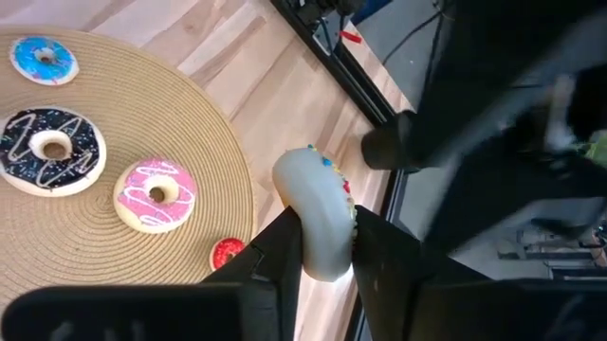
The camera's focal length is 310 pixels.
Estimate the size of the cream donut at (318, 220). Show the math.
Actual span: about 4.4 cm
Edges: (297, 147), (343, 275)
Apparent span = sqrt((343 - 297)^2 + (275 - 147)^2) = 136 px
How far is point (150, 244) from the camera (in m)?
0.333
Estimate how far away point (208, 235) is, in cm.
37.8
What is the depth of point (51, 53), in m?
0.300
